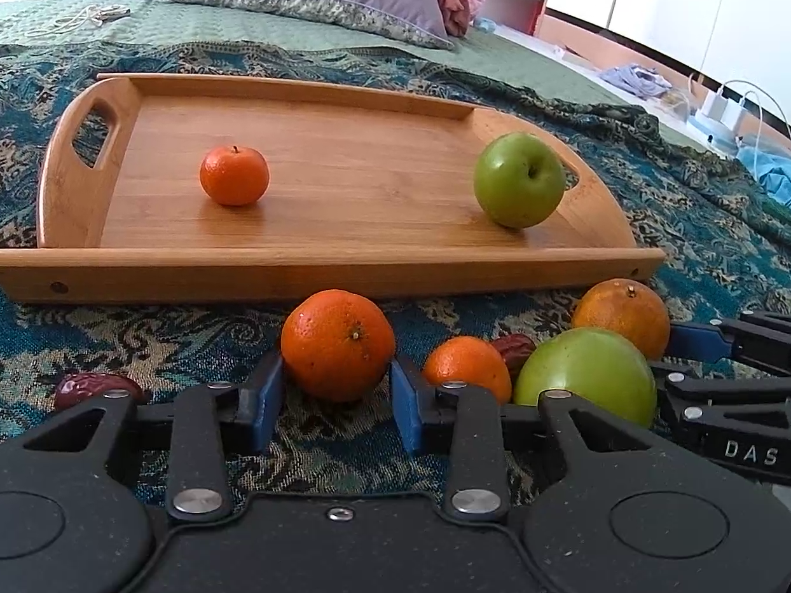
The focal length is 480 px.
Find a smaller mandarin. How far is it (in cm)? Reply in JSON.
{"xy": [468, 368], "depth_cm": 14.8}
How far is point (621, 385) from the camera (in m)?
0.13
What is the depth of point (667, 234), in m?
0.35
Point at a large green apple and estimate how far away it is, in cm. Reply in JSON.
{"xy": [587, 379], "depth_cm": 13.2}
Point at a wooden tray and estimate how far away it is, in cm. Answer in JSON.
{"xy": [317, 274], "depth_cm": 19.3}
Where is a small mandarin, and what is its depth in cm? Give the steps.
Position in the image: (234, 176)
Opposite edges: (198, 176), (269, 176)
Size in pixels = 269 - 198 = 71 px
Real size ~ 3.6 cm
Depth = focal length * real size / size in pixels = 480 * 3.6 / 71 = 24.3 cm
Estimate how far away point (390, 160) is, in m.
0.33
